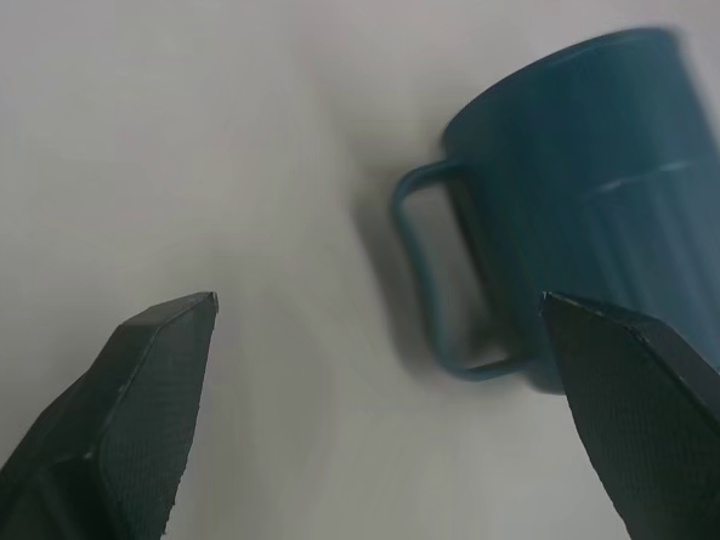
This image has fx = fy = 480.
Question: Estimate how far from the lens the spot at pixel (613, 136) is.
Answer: 13.9 centimeters

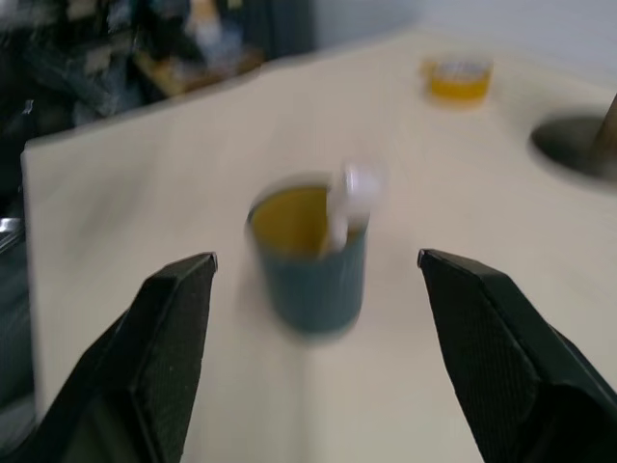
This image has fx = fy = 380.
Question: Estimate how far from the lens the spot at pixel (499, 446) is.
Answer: 6.6 centimeters

